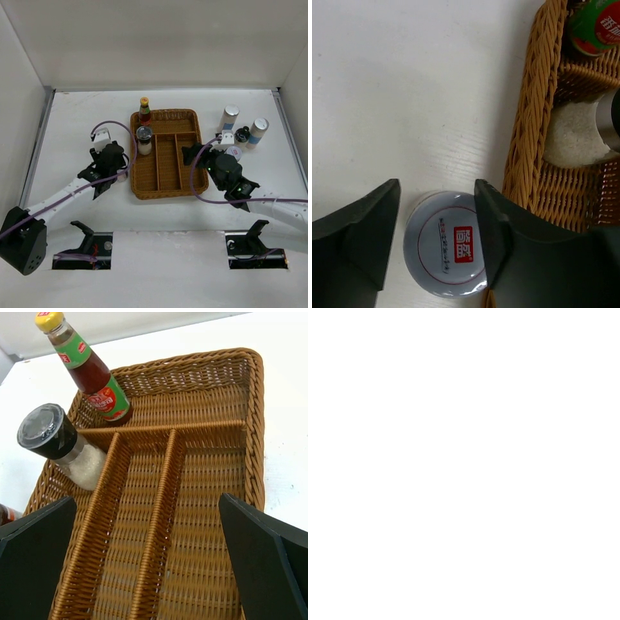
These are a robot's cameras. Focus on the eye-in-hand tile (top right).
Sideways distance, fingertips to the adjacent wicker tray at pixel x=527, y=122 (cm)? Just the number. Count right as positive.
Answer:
8
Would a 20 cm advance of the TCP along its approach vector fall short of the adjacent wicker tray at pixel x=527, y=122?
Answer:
No
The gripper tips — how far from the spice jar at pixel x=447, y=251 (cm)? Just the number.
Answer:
4
